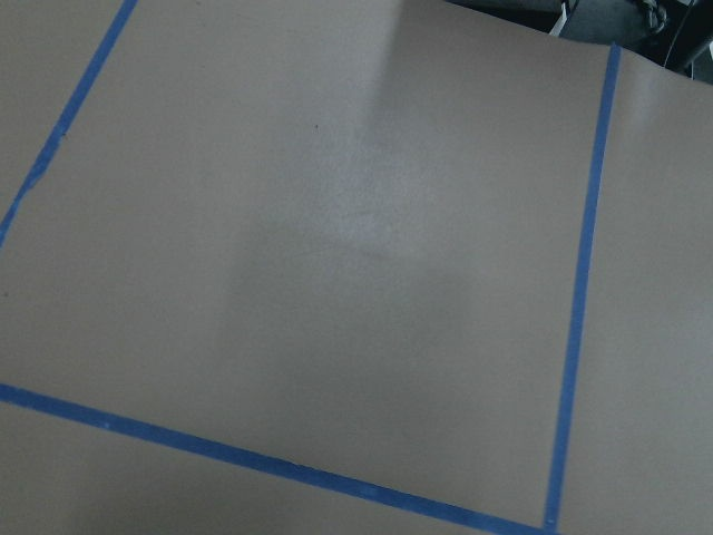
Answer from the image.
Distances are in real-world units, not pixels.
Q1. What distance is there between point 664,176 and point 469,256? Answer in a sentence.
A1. The distance is about 18.9 centimetres.

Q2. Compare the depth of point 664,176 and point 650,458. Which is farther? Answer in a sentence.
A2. Point 664,176 is the farther one.

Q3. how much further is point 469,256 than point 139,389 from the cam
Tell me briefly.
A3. by 5.8 centimetres

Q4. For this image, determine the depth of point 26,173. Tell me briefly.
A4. Roughly 35.8 centimetres from the viewpoint.

